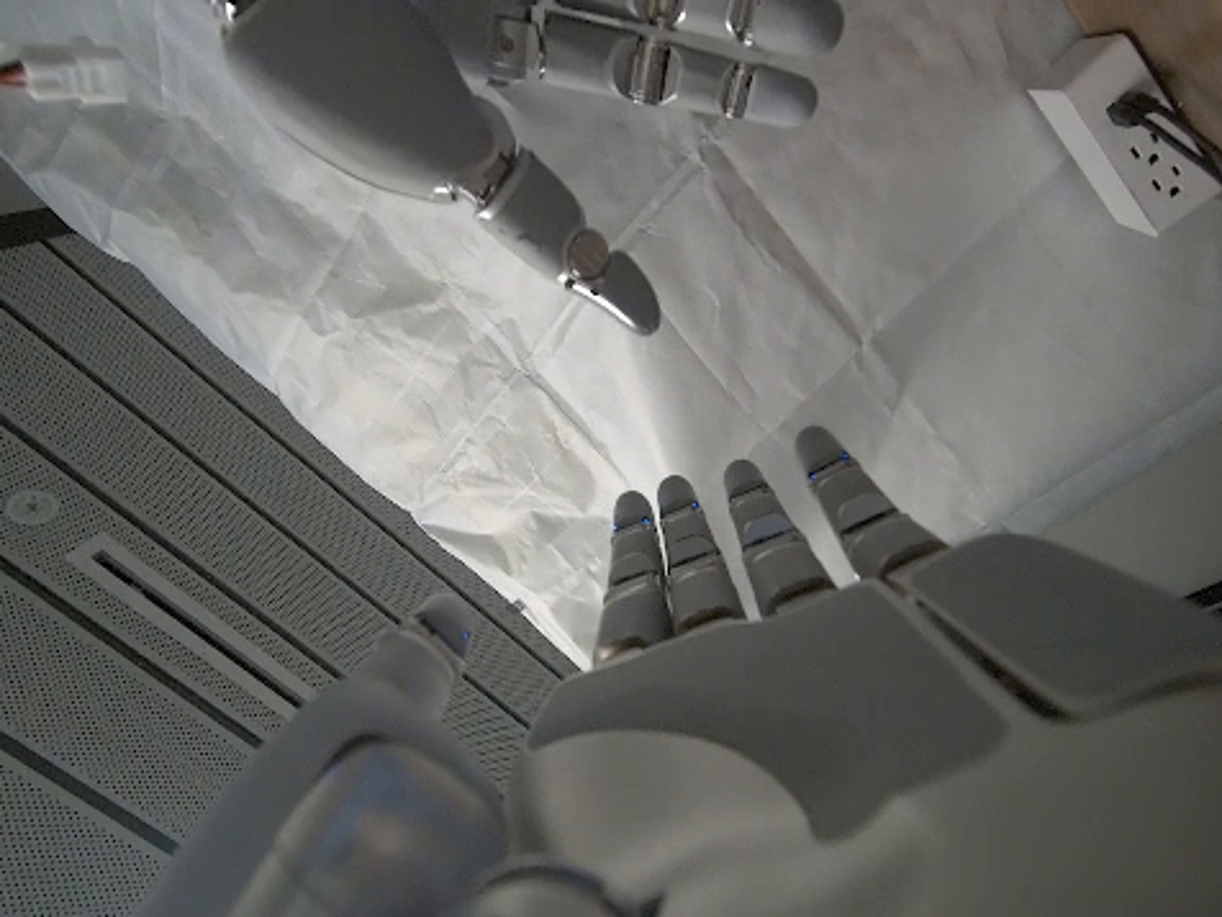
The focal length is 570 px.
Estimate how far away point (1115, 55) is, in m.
0.407
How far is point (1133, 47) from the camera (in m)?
0.403
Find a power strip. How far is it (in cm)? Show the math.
Pixel: (1153, 188)
Opposite edges: (1071, 53), (1180, 217)
Size in pixels = sqrt((1180 - 1071)**2 + (217 - 53)**2) = 197 px
Actual size ~ 14.4 cm
Distance from the camera = focal length * actual size / size in pixels = 570 * 14.4 / 197 = 41.7 cm
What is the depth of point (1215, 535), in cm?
127.3
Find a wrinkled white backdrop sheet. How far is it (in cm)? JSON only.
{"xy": [915, 299], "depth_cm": 54.1}
